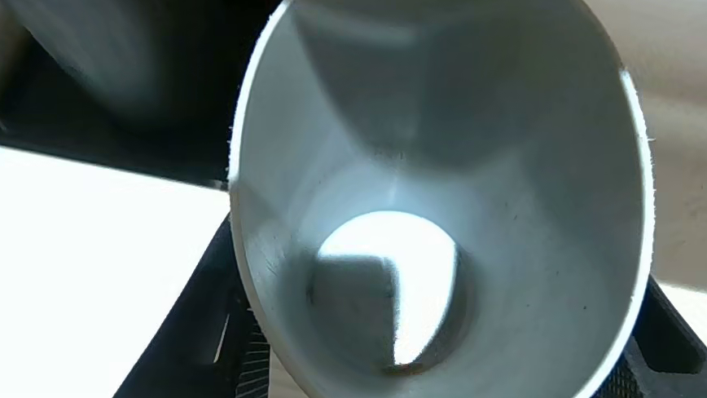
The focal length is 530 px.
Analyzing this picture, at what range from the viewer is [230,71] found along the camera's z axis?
234mm

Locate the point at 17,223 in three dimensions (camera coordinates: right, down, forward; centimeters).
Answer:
(-12.7, 1.0, 20.2)

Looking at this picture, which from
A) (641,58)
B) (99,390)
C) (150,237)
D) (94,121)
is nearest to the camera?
(99,390)

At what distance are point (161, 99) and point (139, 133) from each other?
0.077 feet

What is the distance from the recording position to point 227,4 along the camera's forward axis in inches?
9.85

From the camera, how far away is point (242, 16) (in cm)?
24.8

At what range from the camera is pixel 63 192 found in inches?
8.17

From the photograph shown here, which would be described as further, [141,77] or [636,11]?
[636,11]

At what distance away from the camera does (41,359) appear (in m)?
0.181

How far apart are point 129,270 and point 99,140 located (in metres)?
0.058

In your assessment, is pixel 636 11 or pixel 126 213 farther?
pixel 636 11

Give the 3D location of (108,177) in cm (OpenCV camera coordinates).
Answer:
(-9.6, -0.8, 21.0)

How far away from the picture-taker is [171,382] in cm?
7.5

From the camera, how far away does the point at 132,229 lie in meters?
0.202

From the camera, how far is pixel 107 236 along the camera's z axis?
0.200 m

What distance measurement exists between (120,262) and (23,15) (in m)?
0.086

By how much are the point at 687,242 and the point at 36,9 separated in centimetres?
30.5

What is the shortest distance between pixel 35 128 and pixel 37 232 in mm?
46

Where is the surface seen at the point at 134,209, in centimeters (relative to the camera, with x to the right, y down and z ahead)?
(-8.4, 0.4, 20.5)

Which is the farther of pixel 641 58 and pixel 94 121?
pixel 641 58

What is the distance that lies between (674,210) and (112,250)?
0.277m

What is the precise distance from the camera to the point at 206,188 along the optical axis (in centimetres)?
20.9

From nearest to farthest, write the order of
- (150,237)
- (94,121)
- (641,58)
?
(150,237) < (94,121) < (641,58)
